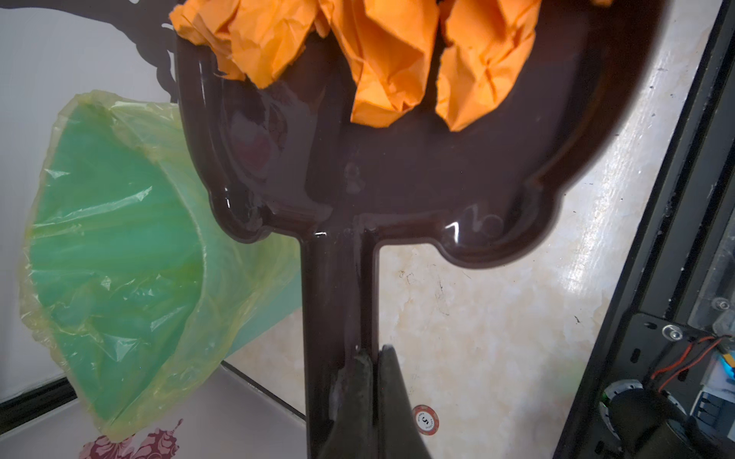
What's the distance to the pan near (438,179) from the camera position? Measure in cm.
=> 8.6 centimeters
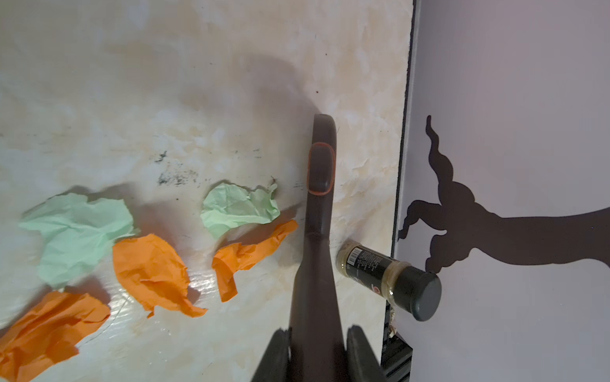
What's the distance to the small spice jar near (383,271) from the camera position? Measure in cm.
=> 25.1 centimeters
